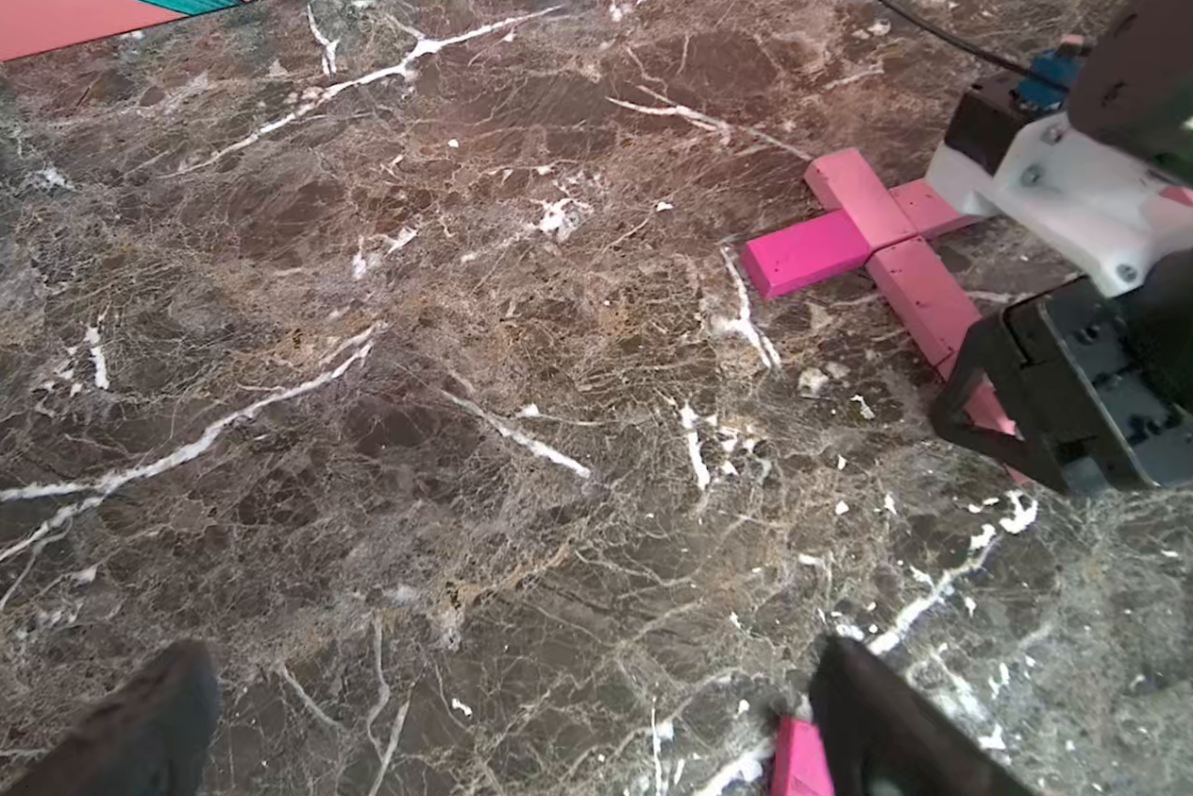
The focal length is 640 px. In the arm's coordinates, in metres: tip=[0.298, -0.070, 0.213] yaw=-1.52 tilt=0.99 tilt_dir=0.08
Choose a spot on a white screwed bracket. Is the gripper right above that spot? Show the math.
White screwed bracket: pixel (1070, 203)
Going straight down, the gripper lands at: (533, 692)
Gap right in the image ≈ 0.206 m
Gap up in the image ≈ 0.146 m
Image right, in the arm's axes = (cos(yaw), sin(yaw)) = (cos(-1.52), sin(-1.52)) = (0.051, -0.999)
Image up, in the arm's axes = (-sin(yaw), cos(yaw)) = (0.999, 0.051)
Move = gap right × image right + gap up × image up = 0.206 × (0.051, -0.999) + 0.146 × (0.999, 0.051) = (0.156, -0.198) m
Goal = tip + move = (0.298, -0.070) + (0.156, -0.198) = (0.454, -0.268) m
Length of the move = √(0.156² + (-0.198)²) = 0.252 m
Lined up (within 0.02 m)? 0.252 ≥ 0.02, so no
